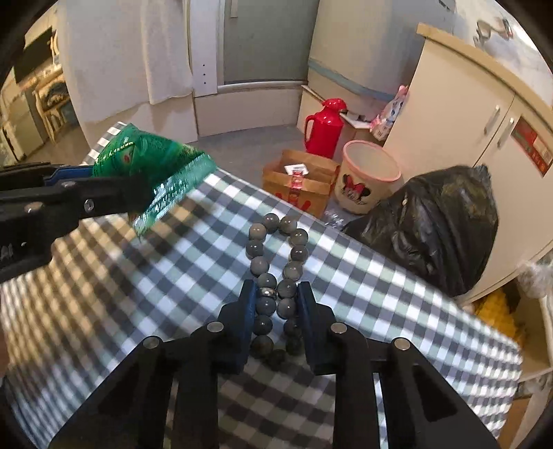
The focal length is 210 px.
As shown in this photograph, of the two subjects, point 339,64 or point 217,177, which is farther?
point 339,64

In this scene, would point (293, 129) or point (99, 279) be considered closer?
point (99, 279)

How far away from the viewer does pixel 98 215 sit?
71 mm

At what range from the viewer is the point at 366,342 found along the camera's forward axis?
0.07 m

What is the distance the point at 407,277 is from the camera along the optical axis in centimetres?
13.2

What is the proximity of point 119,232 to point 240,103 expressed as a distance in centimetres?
107.2

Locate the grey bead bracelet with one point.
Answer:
(277, 262)

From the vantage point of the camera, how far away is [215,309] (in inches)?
4.55

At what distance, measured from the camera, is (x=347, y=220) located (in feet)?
2.58

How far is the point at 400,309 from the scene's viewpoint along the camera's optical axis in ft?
0.39

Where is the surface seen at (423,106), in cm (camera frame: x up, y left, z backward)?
(41.9, -48.9, -49.1)

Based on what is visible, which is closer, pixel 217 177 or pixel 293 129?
pixel 217 177

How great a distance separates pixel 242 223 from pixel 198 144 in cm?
105.9

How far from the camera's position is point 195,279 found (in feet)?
0.41

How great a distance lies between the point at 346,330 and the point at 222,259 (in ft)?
0.29

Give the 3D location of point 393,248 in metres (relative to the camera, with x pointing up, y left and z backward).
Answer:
(-0.045, -0.327, -0.536)

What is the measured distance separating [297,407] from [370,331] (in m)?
0.06

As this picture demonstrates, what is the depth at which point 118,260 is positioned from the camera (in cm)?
12.0
